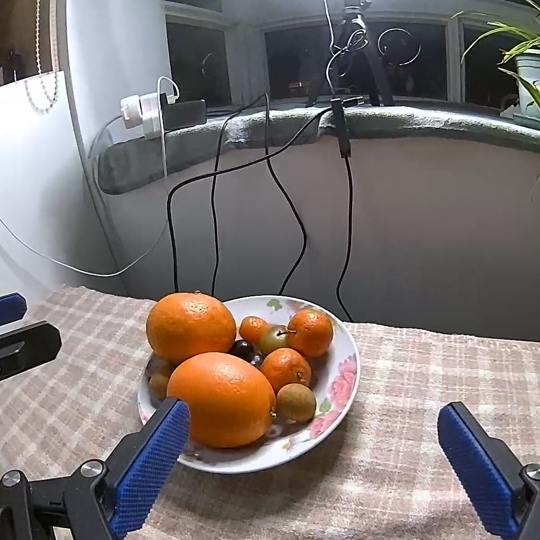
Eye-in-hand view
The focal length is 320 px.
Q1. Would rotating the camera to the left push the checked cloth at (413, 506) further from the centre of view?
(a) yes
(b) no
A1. a

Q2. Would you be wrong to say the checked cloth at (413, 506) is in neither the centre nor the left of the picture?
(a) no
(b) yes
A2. a

